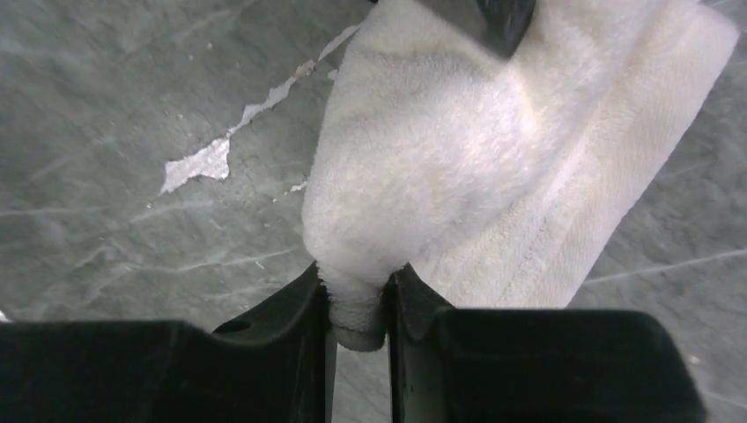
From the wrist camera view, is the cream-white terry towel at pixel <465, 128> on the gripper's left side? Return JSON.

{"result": false}

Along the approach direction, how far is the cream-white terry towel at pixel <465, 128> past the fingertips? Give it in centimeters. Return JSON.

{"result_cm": 0.7}

